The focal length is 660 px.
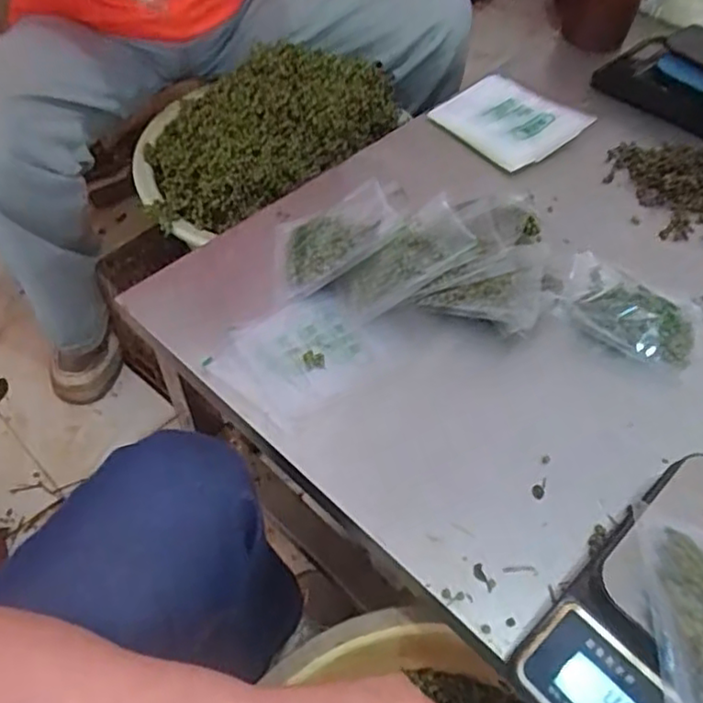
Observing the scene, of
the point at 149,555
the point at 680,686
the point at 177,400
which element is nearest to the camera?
the point at 680,686

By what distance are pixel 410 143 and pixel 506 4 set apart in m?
1.684

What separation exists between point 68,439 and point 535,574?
2.653 feet

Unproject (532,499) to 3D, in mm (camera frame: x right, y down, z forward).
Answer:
(137, 112, 495)

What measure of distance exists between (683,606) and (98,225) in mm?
1351

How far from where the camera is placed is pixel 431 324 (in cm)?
59.7

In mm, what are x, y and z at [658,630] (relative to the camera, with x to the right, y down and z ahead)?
(175, 159, 374)

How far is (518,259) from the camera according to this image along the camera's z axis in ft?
1.888

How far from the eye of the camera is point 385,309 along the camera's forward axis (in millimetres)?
593

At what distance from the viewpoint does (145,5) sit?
0.867 meters

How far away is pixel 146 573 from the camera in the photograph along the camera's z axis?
0.416 m

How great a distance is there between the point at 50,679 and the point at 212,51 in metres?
0.947

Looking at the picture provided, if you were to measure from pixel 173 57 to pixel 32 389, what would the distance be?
584mm

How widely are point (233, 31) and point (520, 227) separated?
0.666 metres

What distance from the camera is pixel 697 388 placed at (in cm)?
57.3

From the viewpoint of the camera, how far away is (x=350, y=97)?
2.624ft

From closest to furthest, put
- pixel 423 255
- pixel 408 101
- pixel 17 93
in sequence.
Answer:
pixel 423 255 → pixel 17 93 → pixel 408 101

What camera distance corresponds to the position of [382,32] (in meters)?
0.971

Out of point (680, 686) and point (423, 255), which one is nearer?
point (680, 686)

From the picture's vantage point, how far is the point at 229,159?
30.61 inches

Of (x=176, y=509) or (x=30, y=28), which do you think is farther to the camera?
(x=30, y=28)

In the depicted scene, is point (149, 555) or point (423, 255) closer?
point (149, 555)

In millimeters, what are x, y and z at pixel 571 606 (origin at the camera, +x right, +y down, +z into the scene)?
(138, 160, 413)
